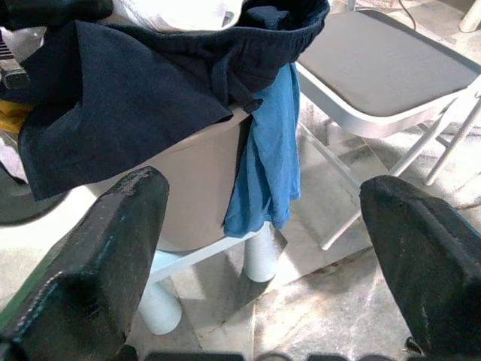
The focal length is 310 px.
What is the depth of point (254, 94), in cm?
27.9
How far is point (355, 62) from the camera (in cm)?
58.6
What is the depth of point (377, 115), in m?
0.503
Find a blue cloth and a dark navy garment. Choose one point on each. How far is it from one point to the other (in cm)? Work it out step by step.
Blue cloth: at (267, 180), depth ≈ 35.6 cm
Dark navy garment: at (119, 92), depth ≈ 20.9 cm
Gap across the image ≈ 13.1 cm
Depth gap = 35.6 - 20.9 = 14.7 cm
Distance = √(gap across the image² + depth gap²) = √(13.1² + 14.7²) = 19.7 cm
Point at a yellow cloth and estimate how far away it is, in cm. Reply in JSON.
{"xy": [13, 113], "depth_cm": 24.1}
